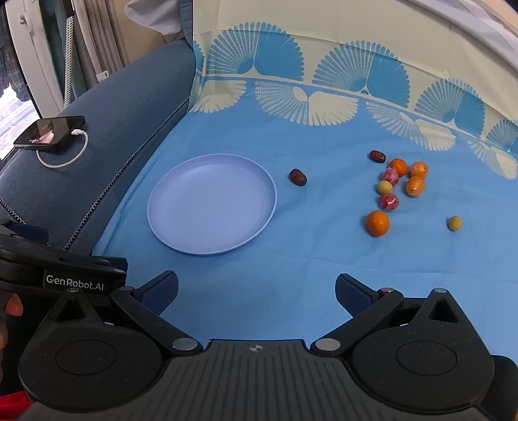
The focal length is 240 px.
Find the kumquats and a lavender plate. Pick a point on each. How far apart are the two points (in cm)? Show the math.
Kumquats: at (415, 185), depth ≈ 36.1 cm
Lavender plate: at (212, 204), depth ≈ 37.4 cm
Offset across the image ≈ 35.2 cm
Depth offset = 37.4 − 36.1 = 1.3 cm
Distance = √(offset across the image² + depth offset²) = √(35.2² + 1.3²) = 35.2 cm
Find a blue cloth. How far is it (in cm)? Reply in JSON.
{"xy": [259, 278], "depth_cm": 30.2}
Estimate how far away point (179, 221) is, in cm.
35.5
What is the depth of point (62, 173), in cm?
26.1
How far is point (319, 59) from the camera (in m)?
0.521
